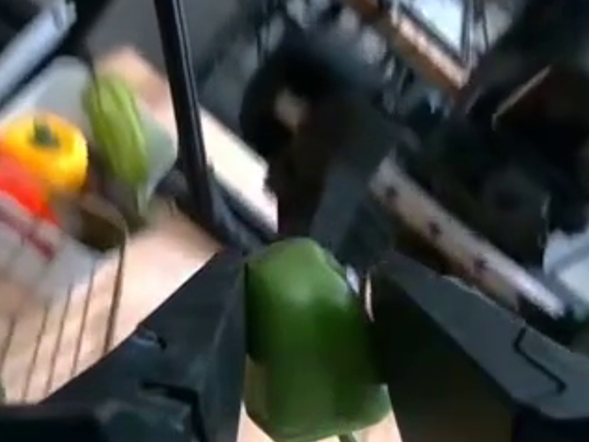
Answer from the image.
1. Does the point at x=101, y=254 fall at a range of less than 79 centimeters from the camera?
yes
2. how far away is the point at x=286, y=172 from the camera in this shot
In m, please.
roughly 0.221 meters
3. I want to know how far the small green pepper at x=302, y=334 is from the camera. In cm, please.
roughly 10.3 centimeters
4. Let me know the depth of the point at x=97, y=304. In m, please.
roughly 0.517 meters
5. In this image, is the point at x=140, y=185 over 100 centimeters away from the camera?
no
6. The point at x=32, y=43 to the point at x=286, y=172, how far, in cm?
roughly 42.9 centimeters
